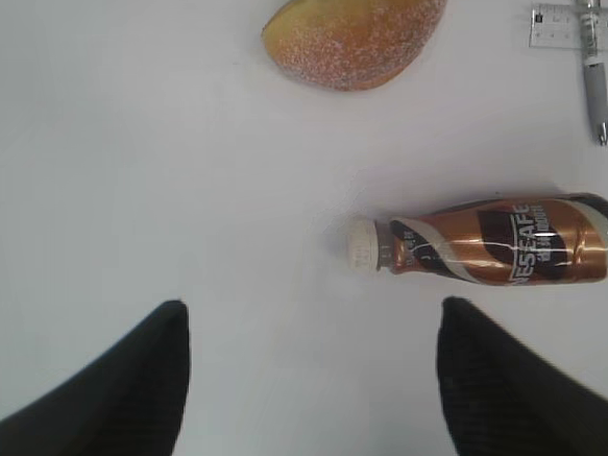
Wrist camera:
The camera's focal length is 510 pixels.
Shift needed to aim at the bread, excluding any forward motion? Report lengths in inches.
Correction is 0.9 inches right and 2.3 inches up.

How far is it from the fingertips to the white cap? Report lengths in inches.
About 7.9 inches.

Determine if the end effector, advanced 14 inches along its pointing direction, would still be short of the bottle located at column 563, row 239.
no

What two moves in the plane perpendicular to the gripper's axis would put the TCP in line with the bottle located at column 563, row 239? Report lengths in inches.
Shift 5.9 inches right and 2.3 inches down.

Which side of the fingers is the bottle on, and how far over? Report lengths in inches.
Around 5.9 inches right.

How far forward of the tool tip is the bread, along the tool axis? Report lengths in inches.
The bread is 7.8 inches ahead.

